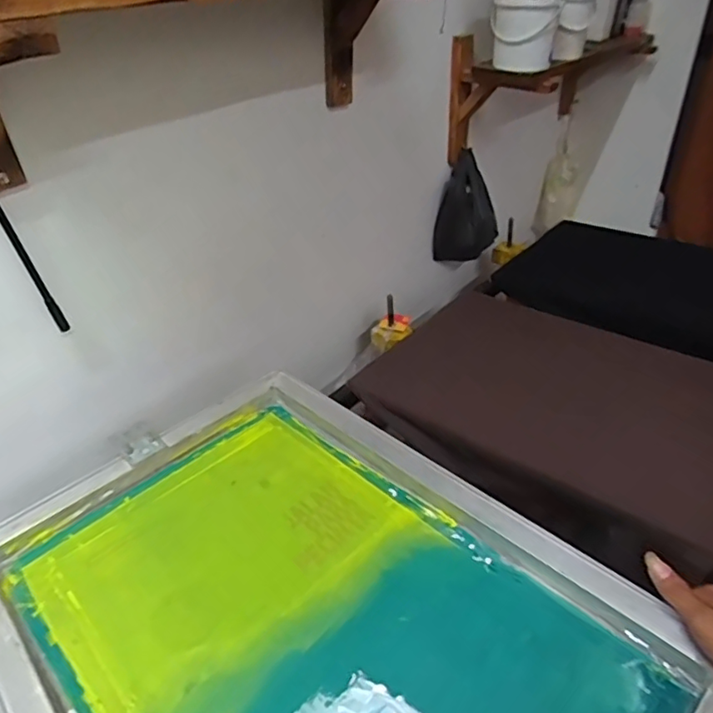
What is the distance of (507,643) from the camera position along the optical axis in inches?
20.70

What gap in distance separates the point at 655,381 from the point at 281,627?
0.82 meters

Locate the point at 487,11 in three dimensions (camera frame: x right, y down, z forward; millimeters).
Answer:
(238, -625, 1035)

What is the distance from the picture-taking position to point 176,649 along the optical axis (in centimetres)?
53.8

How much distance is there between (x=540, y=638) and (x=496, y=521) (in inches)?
4.50

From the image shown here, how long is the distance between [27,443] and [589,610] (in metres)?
0.71

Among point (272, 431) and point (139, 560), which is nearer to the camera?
point (139, 560)

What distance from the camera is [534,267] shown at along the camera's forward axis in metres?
1.62

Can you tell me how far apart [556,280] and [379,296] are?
0.55 meters

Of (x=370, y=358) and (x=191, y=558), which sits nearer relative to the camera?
(x=191, y=558)

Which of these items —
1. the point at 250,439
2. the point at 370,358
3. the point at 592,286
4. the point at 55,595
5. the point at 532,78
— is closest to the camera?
the point at 55,595

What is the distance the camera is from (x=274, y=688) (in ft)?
1.65

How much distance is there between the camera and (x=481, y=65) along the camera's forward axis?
1098 mm

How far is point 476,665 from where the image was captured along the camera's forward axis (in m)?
0.51

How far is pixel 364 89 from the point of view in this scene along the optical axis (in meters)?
1.00

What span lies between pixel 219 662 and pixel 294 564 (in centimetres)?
11.8

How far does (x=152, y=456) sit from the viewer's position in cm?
73.5

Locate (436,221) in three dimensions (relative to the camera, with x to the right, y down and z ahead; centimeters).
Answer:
(18.4, -31.4, 132.4)

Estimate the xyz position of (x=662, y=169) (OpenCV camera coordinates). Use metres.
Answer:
(0.786, -0.480, 1.467)

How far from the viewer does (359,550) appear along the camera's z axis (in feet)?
2.03

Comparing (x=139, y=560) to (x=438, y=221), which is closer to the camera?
(x=139, y=560)

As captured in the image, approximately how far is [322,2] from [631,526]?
88.1 cm

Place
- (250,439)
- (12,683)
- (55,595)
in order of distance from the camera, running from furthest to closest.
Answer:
1. (250,439)
2. (55,595)
3. (12,683)
